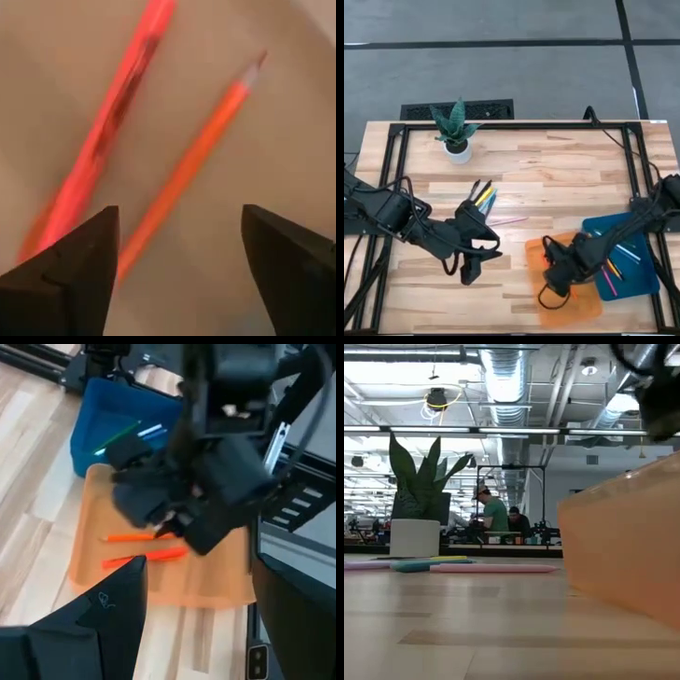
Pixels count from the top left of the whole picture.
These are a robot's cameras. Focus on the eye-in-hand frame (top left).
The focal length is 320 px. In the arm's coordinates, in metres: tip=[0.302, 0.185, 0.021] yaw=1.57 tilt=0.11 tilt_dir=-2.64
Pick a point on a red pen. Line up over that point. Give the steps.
Red pen: at (110, 111)
Going straight down, the gripper lands at: (177, 189)
Gap right in the picture ≈ -0.027 m
Gap up in the picture ≈ 0.033 m
Picture right, in the arm's axes = (cos(yaw), sin(yaw)) = (cos(1.57), sin(1.57)) = (0.001, 1.000)
Picture up, in the arm's axes = (-sin(yaw), cos(yaw)) = (-1.000, 0.001)
Move = gap right × picture right + gap up × picture up = -0.027 × (0.001, 1.000) + 0.033 × (-1.000, 0.001) = (-0.033, -0.027) m
Target = tip + move = (0.302, 0.185) + (-0.033, -0.027) = (0.269, 0.158) m
Length of the move = √((-0.033)² + (-0.027)²) = 0.043 m
Lined up already (within 0.02 m)? 0.043 ≥ 0.02, so no
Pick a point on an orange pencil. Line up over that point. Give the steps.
Orange pencil: at (193, 160)
Going straight down, the gripper lands at: (177, 189)
Gap right in the picture ≈ 0.007 m
Gap up in the picture ≈ 0.013 m
Picture right, in the arm's axes = (cos(yaw), sin(yaw)) = (cos(1.57), sin(1.57)) = (0.001, 1.000)
Picture up, in the arm's axes = (-sin(yaw), cos(yaw)) = (-1.000, 0.001)
Move = gap right × picture right + gap up × picture up = 0.007 × (0.001, 1.000) + 0.013 × (-1.000, 0.001) = (-0.013, 0.007) m
Target = tip + move = (0.302, 0.185) + (-0.013, 0.007) = (0.289, 0.192) m
Length of the move = √((-0.013)² + 0.007²) = 0.015 m
Lined up already (within 0.02 m)? 0.015 < 0.02, so yes
